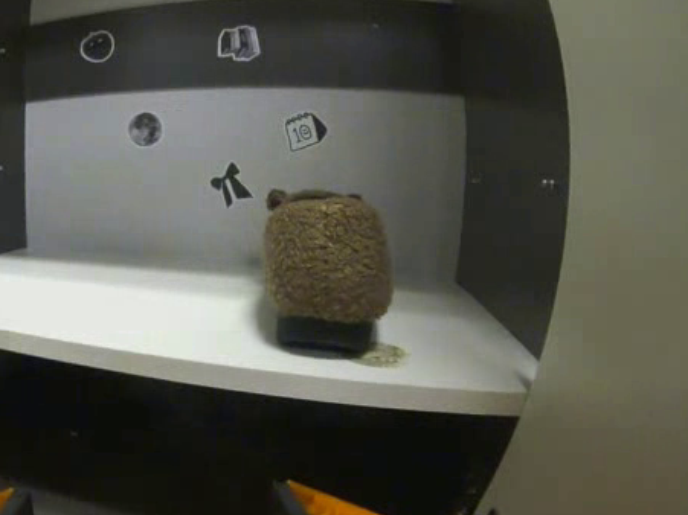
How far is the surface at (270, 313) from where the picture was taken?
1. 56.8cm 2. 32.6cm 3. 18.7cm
2. 32.6cm
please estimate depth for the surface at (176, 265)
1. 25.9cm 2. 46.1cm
2. 46.1cm
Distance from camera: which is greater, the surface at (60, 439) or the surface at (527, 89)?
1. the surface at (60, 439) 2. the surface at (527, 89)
1. the surface at (60, 439)
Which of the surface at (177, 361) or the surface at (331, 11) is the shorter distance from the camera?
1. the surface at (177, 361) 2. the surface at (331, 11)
1. the surface at (177, 361)
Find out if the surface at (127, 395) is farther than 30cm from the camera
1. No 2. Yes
2. Yes
